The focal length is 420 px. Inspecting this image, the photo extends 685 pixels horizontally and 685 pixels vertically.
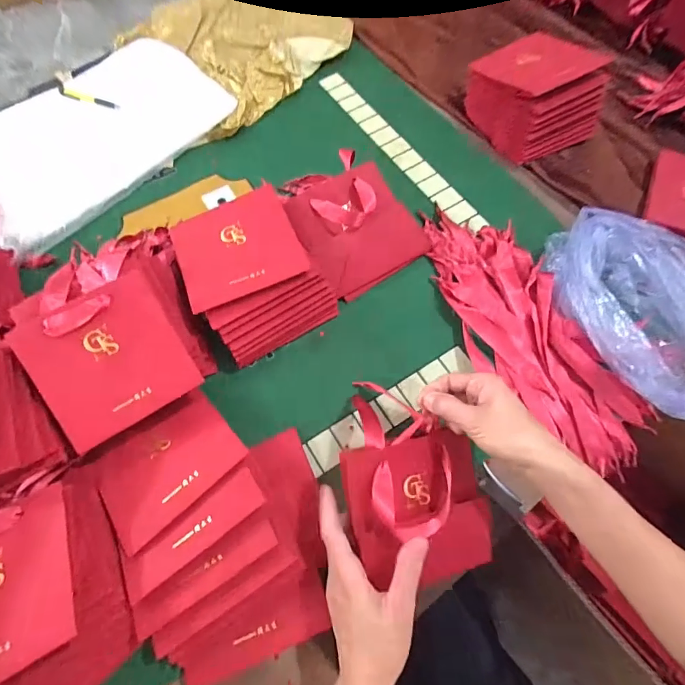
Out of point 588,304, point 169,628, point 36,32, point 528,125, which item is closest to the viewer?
point 169,628

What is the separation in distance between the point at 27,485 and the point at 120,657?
0.186m

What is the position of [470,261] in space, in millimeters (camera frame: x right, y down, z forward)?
(160, -102, 530)

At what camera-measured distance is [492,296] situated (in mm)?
524

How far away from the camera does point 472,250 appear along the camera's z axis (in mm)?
538

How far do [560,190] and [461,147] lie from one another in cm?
16.1

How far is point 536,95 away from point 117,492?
0.710m

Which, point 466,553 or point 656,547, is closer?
point 656,547

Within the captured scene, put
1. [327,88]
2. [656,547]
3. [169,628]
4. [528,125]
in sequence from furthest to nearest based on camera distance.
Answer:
[327,88], [528,125], [169,628], [656,547]

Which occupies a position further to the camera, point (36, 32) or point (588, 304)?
point (36, 32)

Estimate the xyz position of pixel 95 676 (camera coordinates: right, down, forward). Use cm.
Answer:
(-22.7, 30.6, 38.8)

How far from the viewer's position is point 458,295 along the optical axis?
1.771ft

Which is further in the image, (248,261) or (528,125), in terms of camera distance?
(528,125)

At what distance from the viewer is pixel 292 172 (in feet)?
2.149

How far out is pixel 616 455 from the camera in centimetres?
45.8

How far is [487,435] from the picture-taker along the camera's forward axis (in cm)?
37.1

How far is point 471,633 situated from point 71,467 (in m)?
0.470

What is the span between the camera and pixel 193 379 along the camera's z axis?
446 mm

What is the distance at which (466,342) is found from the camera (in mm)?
506

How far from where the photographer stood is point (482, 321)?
20.22 inches

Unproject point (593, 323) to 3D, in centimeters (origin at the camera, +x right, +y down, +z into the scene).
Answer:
(27.5, -2.1, 46.3)

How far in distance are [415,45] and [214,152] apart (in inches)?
15.91
